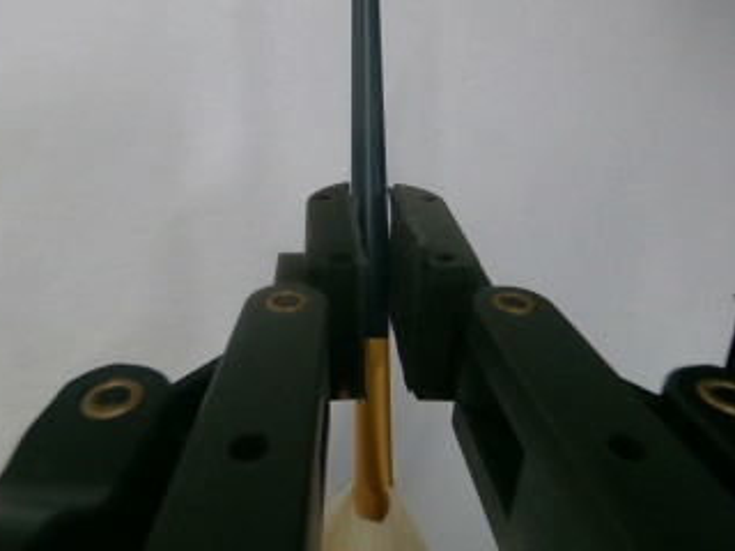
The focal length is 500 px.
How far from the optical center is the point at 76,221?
161 millimetres

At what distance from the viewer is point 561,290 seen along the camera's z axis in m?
0.181

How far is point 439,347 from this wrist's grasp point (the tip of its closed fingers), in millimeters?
29

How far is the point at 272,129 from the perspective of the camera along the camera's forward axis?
181 mm

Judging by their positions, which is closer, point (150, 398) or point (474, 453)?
point (150, 398)

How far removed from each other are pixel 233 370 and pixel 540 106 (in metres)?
0.180

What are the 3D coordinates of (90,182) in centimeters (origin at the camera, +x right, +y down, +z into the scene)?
(-9.5, -3.2, 16.6)

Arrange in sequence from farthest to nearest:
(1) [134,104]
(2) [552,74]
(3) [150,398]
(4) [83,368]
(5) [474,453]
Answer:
(2) [552,74] > (1) [134,104] > (4) [83,368] > (5) [474,453] > (3) [150,398]

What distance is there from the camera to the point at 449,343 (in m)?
0.089

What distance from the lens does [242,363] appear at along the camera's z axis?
0.066 m

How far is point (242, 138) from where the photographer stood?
179 millimetres

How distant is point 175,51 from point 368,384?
6.16 inches

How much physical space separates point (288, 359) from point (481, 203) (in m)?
0.135

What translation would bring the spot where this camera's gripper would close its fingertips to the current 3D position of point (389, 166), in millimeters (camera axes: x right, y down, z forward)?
(9, -35, 76)

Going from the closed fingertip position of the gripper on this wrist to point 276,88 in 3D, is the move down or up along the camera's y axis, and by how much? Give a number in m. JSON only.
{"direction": "up", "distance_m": 0.066}

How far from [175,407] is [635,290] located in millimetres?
172

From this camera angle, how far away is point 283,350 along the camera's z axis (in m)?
0.069

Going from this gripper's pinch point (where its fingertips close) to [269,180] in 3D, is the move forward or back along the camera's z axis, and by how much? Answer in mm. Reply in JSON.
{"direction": "forward", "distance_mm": 68}

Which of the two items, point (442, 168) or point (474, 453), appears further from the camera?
point (442, 168)

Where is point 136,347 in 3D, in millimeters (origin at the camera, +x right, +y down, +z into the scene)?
(-73, 23, 153)

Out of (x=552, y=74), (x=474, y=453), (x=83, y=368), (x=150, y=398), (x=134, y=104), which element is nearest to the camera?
(x=150, y=398)

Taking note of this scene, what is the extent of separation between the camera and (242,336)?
0.071m

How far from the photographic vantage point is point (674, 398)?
2.62 inches

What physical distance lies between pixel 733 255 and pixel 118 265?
0.737 ft

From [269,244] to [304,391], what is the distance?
113mm

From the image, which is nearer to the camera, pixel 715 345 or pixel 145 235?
pixel 145 235

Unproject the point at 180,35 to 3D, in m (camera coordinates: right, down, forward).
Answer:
(-0.072, -0.092, 0.187)
